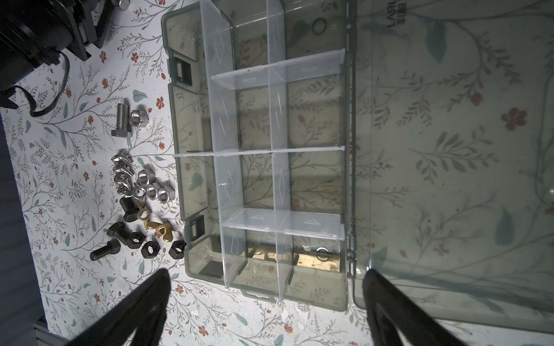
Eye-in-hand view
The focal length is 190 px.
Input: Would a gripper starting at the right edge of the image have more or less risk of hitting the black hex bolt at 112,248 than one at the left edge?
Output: less
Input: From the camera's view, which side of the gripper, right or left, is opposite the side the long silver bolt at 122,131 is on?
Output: right
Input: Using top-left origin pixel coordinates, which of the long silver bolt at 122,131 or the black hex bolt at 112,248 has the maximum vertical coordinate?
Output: the black hex bolt
